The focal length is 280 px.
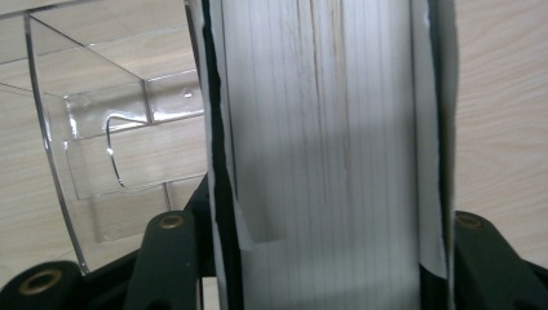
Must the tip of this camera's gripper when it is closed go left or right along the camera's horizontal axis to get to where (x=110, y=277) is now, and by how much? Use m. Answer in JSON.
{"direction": "left", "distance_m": 0.047}

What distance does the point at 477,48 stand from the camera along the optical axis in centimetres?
26.2

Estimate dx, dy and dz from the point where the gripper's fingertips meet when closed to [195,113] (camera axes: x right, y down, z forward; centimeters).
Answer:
(-8.2, -4.6, 14.4)

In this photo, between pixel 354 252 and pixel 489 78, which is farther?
pixel 489 78

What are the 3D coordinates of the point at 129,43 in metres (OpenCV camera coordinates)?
(-0.132, -0.102, 0.254)

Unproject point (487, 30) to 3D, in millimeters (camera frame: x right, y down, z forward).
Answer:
(200, -117, 261)

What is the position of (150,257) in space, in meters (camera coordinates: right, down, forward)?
(-0.027, 0.022, 0.060)

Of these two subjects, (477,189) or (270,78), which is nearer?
(270,78)

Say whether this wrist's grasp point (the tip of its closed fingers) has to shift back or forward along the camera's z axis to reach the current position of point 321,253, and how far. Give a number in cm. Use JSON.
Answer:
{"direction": "back", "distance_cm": 4.8}

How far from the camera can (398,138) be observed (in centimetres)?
6.3

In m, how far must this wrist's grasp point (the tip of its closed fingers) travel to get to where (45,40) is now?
0.154

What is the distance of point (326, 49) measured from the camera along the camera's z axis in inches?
2.44

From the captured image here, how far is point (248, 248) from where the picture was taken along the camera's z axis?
6.6 centimetres

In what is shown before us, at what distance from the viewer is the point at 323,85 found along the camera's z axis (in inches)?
2.47

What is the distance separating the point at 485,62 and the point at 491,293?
0.943 feet

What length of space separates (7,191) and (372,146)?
0.326m

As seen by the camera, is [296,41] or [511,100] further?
[511,100]

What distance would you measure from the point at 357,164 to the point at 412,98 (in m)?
0.019

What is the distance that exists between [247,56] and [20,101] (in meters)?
0.289

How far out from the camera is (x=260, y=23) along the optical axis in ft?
0.203

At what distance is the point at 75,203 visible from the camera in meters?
0.256

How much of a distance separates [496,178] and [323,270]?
28.4cm

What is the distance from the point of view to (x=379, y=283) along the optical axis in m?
0.066

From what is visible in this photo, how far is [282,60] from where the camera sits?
0.063 meters
